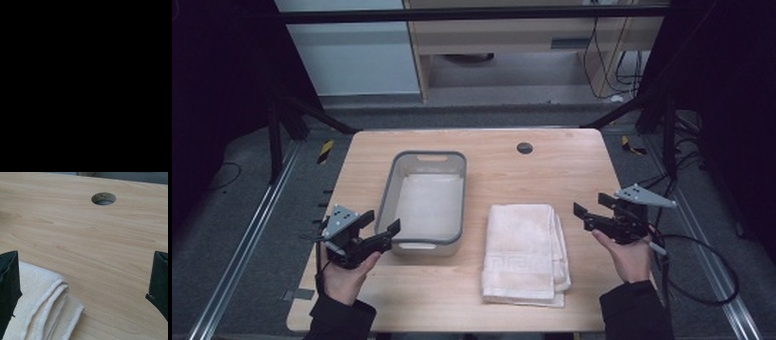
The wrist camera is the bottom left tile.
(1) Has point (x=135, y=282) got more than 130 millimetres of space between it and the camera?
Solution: yes
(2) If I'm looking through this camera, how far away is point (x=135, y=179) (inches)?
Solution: 64.5 inches
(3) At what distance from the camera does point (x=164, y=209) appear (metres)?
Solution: 0.379 metres
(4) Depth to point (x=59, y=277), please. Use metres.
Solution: 0.215 metres
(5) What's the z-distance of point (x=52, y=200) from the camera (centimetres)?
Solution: 42.6 centimetres
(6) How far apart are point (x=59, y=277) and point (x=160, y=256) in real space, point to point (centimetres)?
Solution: 13.7 centimetres
